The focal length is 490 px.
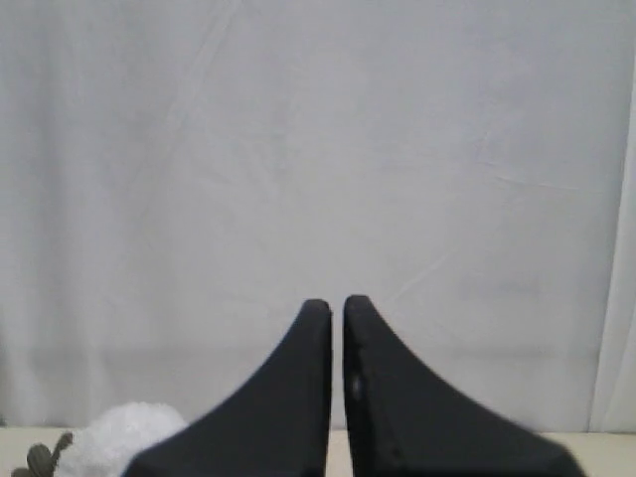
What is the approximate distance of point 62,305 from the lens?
0.74 meters

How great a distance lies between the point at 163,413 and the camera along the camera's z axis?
0.38 metres

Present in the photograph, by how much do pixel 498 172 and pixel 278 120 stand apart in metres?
0.32

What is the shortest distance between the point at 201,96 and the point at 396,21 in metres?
0.29

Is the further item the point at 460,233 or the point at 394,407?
the point at 460,233

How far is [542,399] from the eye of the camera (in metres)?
0.73

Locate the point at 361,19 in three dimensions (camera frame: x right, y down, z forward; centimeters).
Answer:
(6.0, -27.2, 67.1)

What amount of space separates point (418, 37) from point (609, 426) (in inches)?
24.56

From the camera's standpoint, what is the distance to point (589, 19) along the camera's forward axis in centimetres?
63.5

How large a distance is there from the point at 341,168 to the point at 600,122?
348mm

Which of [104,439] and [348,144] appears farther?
[348,144]

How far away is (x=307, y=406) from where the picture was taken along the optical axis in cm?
6.9

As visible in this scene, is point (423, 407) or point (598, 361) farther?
point (598, 361)

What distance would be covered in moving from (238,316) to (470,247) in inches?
13.92

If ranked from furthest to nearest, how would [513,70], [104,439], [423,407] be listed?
[513,70], [104,439], [423,407]

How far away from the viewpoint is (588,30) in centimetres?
63.7

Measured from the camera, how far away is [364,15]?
670 mm

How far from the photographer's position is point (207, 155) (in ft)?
2.32

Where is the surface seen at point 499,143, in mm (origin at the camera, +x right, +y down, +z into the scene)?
(250, -104, 675)

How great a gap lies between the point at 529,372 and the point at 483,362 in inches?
2.64

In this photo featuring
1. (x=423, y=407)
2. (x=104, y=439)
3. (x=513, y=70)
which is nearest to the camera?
(x=423, y=407)

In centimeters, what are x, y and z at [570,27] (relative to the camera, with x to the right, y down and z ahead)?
(32.8, -24.8, 63.9)

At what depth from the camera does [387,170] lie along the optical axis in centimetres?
69.5
